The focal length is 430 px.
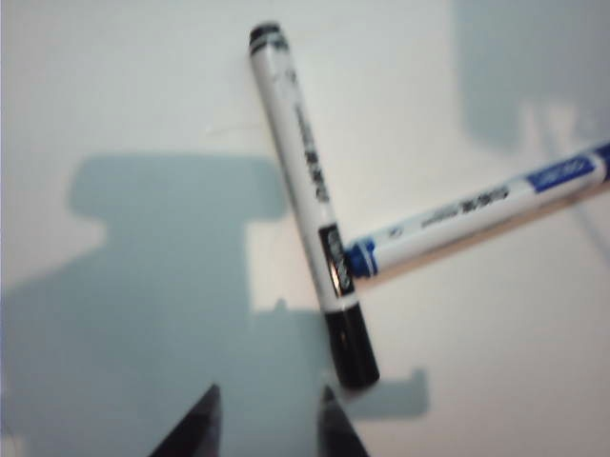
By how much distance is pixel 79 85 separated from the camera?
0.177 m

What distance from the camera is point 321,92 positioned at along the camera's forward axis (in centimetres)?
18.6

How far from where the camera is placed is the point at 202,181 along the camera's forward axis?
0.180 metres

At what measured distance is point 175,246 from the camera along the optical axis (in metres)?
0.178

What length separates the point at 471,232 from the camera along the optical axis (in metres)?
0.177

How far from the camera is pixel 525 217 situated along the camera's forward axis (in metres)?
0.192

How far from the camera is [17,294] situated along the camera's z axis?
172 mm

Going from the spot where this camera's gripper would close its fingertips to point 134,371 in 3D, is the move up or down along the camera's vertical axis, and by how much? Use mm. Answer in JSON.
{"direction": "down", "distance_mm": 19}

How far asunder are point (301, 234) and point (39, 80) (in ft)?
0.404

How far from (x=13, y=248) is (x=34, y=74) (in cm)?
7.1

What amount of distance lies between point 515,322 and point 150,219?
0.162 meters

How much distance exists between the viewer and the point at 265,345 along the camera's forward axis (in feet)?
0.589

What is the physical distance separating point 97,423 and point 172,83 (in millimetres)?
141

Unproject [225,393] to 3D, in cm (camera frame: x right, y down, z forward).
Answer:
(-3.6, 6.7, 17.7)

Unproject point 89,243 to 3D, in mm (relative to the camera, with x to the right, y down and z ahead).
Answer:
(-90, 5, 175)

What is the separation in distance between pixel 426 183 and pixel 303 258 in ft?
0.206

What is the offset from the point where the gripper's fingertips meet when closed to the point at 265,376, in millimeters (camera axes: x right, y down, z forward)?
(-10, 23, 84)

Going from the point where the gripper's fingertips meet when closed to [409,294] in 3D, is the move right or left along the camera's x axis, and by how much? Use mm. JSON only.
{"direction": "right", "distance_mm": 51}

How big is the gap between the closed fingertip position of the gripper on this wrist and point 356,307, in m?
0.080

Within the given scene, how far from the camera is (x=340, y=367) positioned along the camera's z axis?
0.563 feet

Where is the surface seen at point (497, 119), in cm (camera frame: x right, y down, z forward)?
(8.2, -4.9, 19.3)

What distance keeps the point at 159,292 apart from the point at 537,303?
162mm
